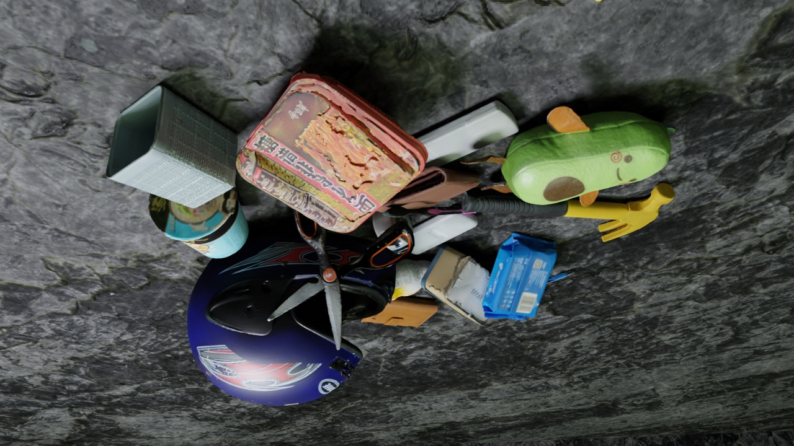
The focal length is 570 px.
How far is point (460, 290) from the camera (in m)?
0.95
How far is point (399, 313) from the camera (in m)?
1.15
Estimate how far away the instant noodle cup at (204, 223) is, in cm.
75.4
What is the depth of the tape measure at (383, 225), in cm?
82.7
